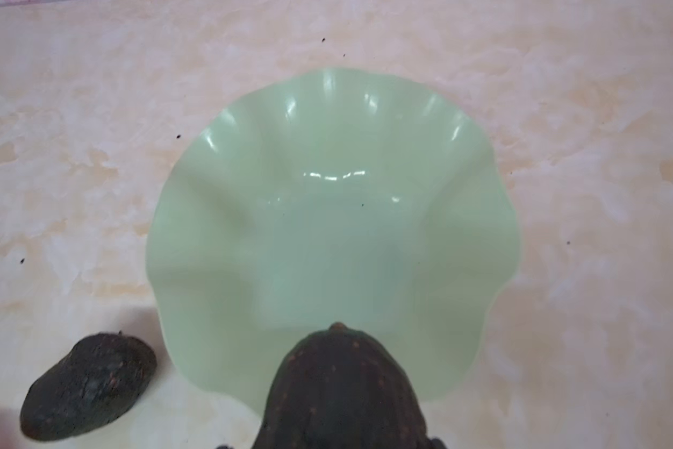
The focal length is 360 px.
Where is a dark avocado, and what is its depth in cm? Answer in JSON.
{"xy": [87, 390], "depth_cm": 22.2}
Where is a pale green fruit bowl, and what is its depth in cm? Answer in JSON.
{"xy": [334, 211], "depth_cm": 28.5}
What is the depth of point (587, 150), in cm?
27.9
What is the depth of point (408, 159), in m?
0.254
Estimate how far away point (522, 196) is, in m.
0.273
